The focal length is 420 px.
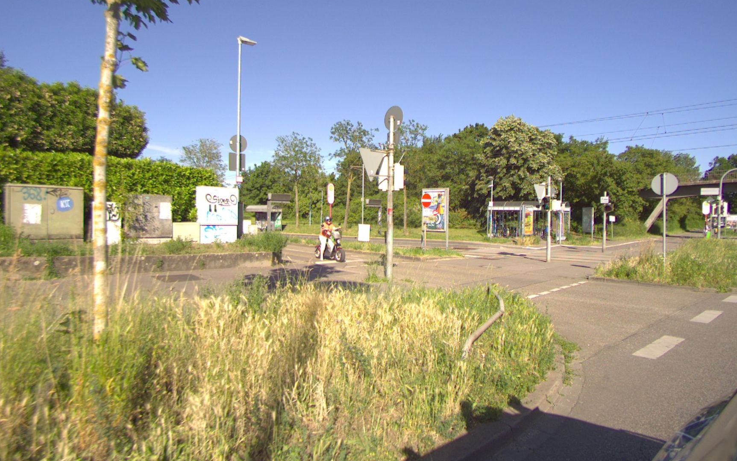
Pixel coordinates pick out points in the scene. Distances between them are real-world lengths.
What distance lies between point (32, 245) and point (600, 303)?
37.5 ft

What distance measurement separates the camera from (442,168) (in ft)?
153

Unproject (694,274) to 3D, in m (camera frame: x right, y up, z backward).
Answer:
(8.35, -1.08, -11.29)

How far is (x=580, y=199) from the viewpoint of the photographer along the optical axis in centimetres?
4684

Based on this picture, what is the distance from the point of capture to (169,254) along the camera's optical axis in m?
9.47

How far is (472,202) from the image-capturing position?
44.1m

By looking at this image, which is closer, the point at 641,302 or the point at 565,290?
the point at 641,302

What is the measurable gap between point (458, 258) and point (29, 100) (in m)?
15.0

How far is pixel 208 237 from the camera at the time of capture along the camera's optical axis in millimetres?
11966

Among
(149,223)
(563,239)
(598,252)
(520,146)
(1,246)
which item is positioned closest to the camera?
(1,246)

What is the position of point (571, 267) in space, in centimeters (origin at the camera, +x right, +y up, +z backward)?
(706, -122, -1512)

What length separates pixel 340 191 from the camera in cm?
7118

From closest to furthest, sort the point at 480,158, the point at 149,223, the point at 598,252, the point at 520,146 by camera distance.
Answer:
the point at 149,223, the point at 598,252, the point at 520,146, the point at 480,158

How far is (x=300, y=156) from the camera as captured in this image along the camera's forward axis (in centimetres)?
4454

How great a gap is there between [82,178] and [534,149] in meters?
34.4

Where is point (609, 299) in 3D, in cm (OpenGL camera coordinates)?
(489, -133, -888)

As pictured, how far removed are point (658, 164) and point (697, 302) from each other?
51.9m

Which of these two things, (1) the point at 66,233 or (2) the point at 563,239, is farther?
(2) the point at 563,239

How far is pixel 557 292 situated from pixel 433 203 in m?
10.7

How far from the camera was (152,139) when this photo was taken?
12.6 metres

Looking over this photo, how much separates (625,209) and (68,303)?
4154 centimetres

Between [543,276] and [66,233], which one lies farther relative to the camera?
[543,276]

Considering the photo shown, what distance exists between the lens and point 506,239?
3015cm
